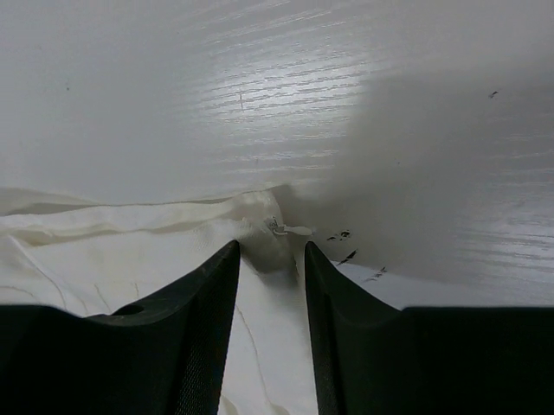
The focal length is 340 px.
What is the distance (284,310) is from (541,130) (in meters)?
0.129

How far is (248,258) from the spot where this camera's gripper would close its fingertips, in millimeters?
18

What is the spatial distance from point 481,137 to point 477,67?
2.1 centimetres

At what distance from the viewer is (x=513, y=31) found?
9.0 centimetres

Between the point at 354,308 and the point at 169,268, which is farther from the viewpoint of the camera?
the point at 169,268

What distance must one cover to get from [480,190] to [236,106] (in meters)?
0.094

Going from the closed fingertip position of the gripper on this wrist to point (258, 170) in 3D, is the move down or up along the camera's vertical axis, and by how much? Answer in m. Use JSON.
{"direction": "up", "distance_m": 0.034}

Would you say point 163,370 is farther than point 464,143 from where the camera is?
No

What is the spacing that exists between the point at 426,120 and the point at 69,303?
263mm

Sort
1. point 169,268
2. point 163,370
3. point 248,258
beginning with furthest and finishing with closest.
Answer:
point 169,268
point 248,258
point 163,370

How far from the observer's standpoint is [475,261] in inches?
4.75

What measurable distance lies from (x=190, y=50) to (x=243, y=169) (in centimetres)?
5.1

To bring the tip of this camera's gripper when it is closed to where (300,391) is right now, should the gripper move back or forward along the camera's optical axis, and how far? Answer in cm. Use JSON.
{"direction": "forward", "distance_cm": 4.4}

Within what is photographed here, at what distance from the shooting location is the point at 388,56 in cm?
10.6

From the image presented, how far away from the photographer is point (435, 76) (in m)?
0.102

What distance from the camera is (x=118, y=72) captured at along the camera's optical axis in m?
0.153

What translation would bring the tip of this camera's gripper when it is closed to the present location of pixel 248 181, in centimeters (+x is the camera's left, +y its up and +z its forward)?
(1.0, 2.9, -0.1)

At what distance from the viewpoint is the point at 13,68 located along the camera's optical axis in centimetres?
18.2

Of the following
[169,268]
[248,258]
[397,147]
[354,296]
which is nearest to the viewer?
[354,296]

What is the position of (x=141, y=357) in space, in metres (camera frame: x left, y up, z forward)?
(0.022, -0.023, 0.052)

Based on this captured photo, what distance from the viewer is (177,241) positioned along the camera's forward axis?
0.584ft

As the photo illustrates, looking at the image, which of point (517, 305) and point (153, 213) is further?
point (153, 213)

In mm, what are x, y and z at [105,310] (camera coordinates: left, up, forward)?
(125, -74, 234)

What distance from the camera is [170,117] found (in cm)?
15.1

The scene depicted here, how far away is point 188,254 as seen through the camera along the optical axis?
0.588 ft

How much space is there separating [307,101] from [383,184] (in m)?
0.041

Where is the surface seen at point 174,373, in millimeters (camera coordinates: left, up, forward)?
(21, -33, 66)
